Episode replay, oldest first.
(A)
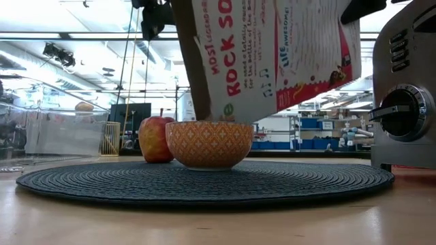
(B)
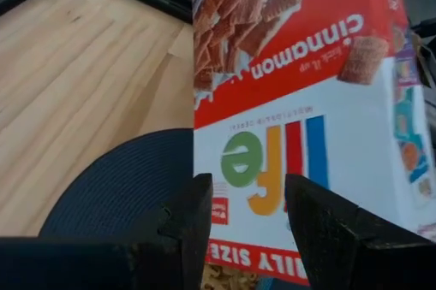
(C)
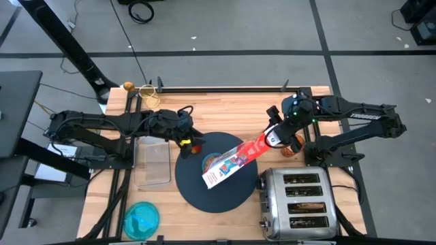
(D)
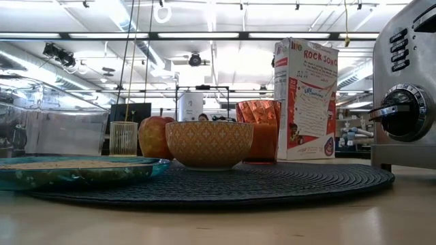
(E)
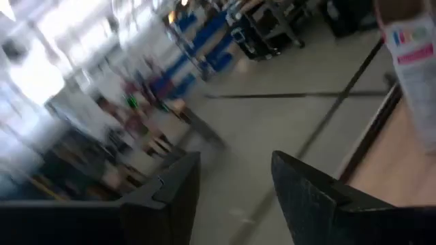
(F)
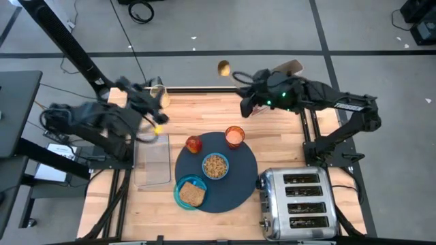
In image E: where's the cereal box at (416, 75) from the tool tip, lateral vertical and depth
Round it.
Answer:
Estimate: 32 cm right, 1 cm up and 28 cm forward.
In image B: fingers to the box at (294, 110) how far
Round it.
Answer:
12 cm from the fingertips.
